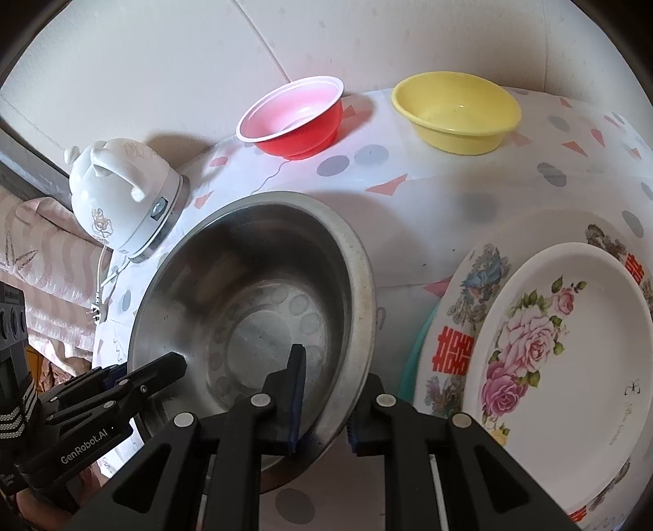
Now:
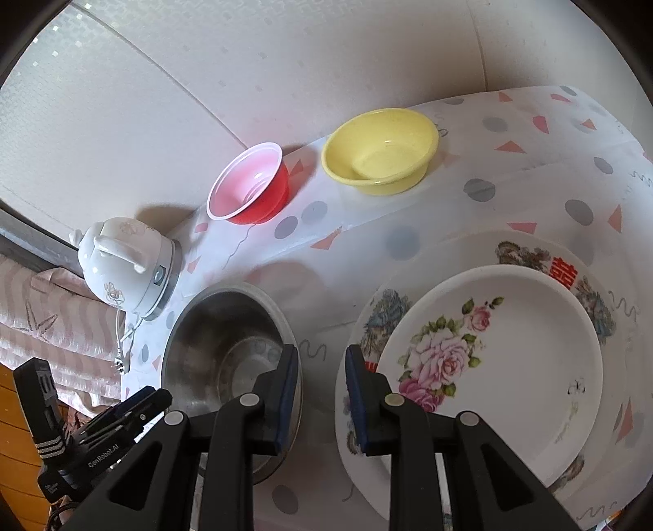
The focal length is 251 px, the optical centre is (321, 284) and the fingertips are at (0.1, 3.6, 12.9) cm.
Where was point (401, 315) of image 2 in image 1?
[500, 279]
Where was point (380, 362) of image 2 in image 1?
[481, 334]
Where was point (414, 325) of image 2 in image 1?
[517, 294]
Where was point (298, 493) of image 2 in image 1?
[316, 498]
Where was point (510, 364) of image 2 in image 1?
[584, 355]
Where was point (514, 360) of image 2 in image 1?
[587, 352]
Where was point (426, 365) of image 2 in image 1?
[514, 346]
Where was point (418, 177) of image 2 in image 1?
[493, 145]
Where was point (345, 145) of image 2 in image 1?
[415, 95]
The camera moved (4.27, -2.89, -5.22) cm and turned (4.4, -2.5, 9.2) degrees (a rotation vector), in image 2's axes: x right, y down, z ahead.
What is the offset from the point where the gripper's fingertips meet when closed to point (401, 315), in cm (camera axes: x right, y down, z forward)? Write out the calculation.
Match in image 1: (500, 279)
Lens distortion: too large to triangulate
Depth ≈ 15.1 cm
Right of the camera ≈ 5.0 cm
Down from the camera ≈ 1.9 cm
Offset = (right, down, depth) - fingertips = (5.0, 1.9, 15.1) - (0.1, 3.6, 12.9) = (4.9, -1.7, 2.2) cm
Would closing now pinch that exact spot? no
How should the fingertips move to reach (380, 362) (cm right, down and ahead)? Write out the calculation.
Match in image 1: (481, 334)
Lens distortion: too large to triangulate
Depth ≈ 14.0 cm
Right of the camera ≈ 3.5 cm
Down from the camera ≈ 4.6 cm
Offset = (right, down, depth) - fingertips = (3.5, 4.6, 14.0) - (0.1, 3.6, 12.9) = (3.4, 1.0, 1.1) cm
Would closing now pinch that exact spot? maybe
